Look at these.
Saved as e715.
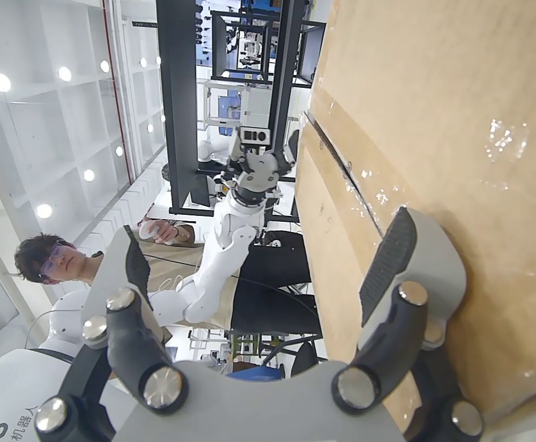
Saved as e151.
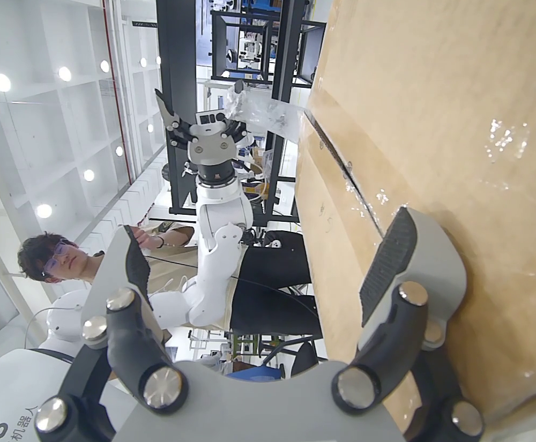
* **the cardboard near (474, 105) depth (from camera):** 7.7 cm
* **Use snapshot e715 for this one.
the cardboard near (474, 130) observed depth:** 7.6 cm
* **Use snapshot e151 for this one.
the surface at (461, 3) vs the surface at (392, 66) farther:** the surface at (392, 66)
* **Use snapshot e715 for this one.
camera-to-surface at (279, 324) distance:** 99.1 cm
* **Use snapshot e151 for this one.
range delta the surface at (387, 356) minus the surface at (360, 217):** -9.0 cm
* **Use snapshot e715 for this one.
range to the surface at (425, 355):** 7.6 cm
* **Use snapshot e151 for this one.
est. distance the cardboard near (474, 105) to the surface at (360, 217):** 8.5 cm
